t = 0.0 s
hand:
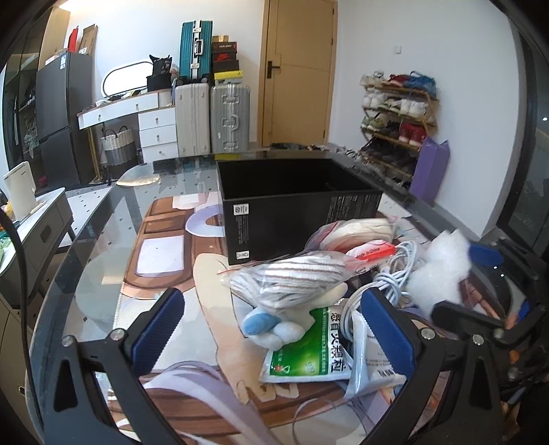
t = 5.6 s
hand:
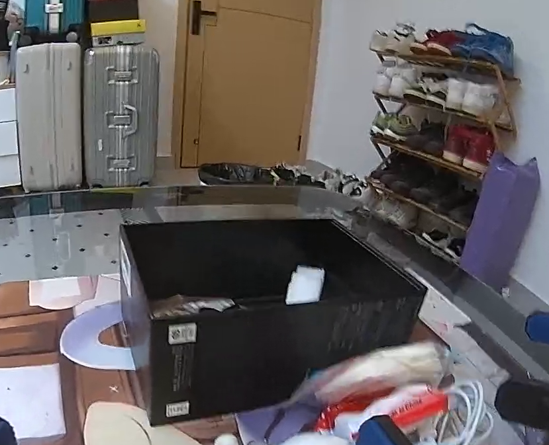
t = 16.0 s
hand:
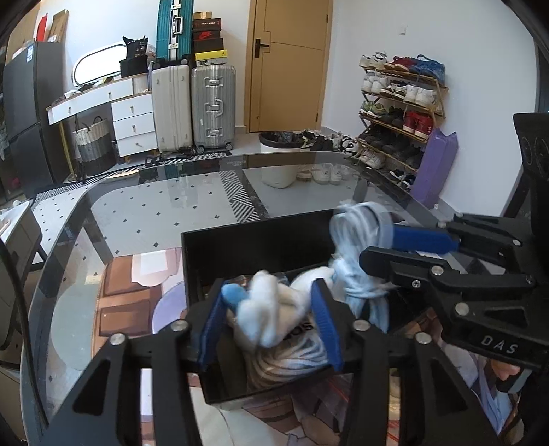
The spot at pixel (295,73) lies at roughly 193.2 cm from the camera.
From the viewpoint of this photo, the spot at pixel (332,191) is 40.8 cm away.
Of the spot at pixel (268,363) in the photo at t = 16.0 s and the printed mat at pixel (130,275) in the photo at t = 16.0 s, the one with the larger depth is the printed mat at pixel (130,275) in the photo at t = 16.0 s.
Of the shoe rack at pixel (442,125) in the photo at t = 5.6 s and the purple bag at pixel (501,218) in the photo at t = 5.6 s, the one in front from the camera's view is the purple bag.
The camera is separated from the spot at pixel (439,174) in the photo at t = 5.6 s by 176.0 cm.
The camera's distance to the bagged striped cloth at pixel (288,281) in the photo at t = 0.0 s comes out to 10.9 cm.
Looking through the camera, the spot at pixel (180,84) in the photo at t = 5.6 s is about 228.8 cm away.
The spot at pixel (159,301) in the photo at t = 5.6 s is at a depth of 29.1 cm.
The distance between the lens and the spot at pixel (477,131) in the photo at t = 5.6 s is 144.5 cm.
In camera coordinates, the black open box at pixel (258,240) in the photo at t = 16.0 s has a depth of 17.6 cm.
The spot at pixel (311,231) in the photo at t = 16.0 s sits 19.3 cm from the camera.
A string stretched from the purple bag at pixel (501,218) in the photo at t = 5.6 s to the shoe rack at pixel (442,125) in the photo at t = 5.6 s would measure 54.1 cm.
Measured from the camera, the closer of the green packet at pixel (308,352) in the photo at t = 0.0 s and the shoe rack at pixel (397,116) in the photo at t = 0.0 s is the green packet.
